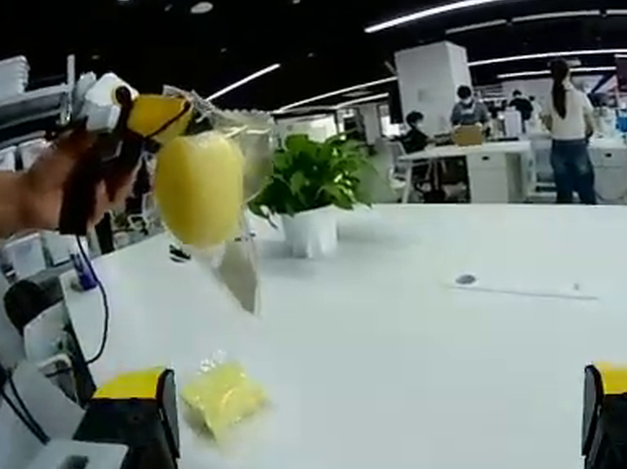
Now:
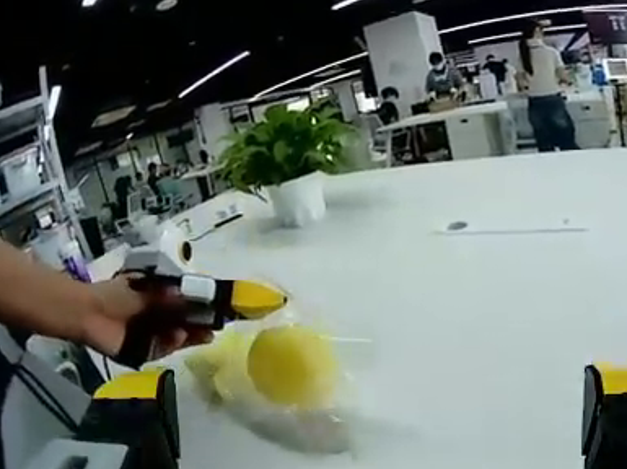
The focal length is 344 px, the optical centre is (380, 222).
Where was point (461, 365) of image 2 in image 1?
[452, 431]
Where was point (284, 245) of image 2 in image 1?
[293, 275]
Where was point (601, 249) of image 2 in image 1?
[608, 320]
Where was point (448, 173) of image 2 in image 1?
[464, 218]
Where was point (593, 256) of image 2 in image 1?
[599, 327]
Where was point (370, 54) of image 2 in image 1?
[399, 79]
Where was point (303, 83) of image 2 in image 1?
[330, 101]
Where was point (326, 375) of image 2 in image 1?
moved
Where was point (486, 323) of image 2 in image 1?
[482, 389]
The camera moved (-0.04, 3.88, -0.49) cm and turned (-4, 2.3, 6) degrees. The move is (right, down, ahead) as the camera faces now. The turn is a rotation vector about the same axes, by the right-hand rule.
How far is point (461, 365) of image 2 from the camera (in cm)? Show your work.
Same point in image 1: (452, 431)
Lens distortion: too large to triangulate
Estimated depth ≈ 32.4 cm
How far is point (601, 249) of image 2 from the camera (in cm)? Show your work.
Same point in image 1: (608, 320)
Lens distortion: too large to triangulate
Estimated depth ≈ 43.9 cm
